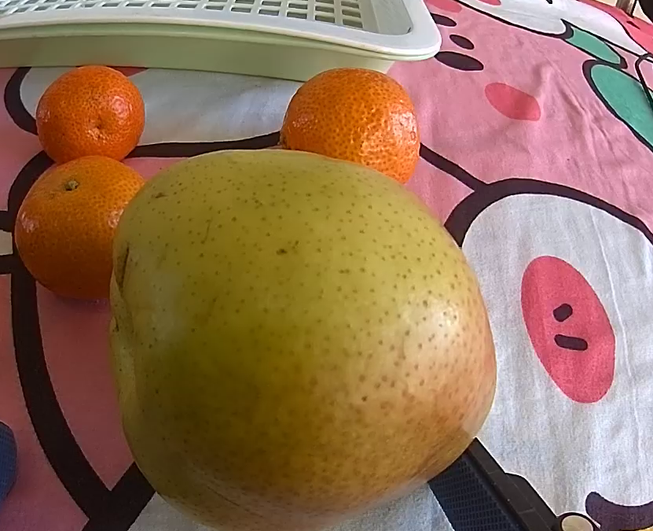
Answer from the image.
the depth at the surface at (x=28, y=248)?
A: 17 centimeters
B: 11 centimeters
-> B
the depth at the pear at pixel (x=299, y=344)?
A: 5 centimeters
B: 3 centimeters
-> A
the depth at the surface at (x=265, y=156)?
A: 7 centimeters
B: 47 centimeters
C: 25 centimeters
D: 13 centimeters
-> A
the depth at the surface at (x=544, y=182)?
A: 30 centimeters
B: 20 centimeters
-> B
the depth at the surface at (x=590, y=49)?
A: 36 centimeters
B: 18 centimeters
C: 9 centimeters
D: 4 centimeters
-> A
the depth at the surface at (x=617, y=433)?
A: 9 centimeters
B: 13 centimeters
-> B
Is the distance from the camera to the surface at (x=618, y=143) smaller than the distance from the camera to the surface at (x=25, y=357)?
A: Yes
B: No
-> B
How far does the pear at pixel (x=299, y=344) sit from the surface at (x=617, y=433)?
A: 13 centimeters
B: 7 centimeters
-> A
